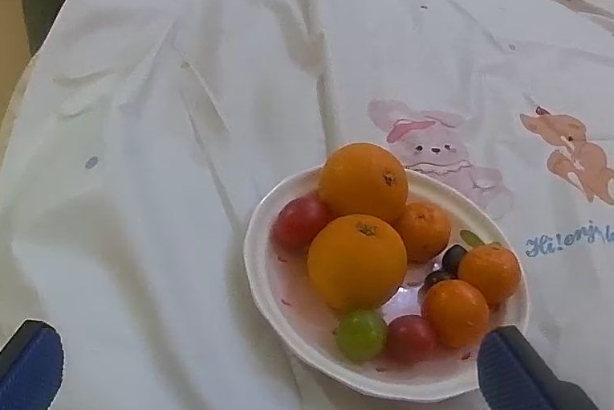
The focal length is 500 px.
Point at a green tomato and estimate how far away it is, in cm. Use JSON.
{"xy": [361, 334], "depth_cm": 26.9}
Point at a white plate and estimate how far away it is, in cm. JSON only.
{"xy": [266, 282], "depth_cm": 29.1}
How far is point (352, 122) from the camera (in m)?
0.44
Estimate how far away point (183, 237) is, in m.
0.31
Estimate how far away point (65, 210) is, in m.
0.30
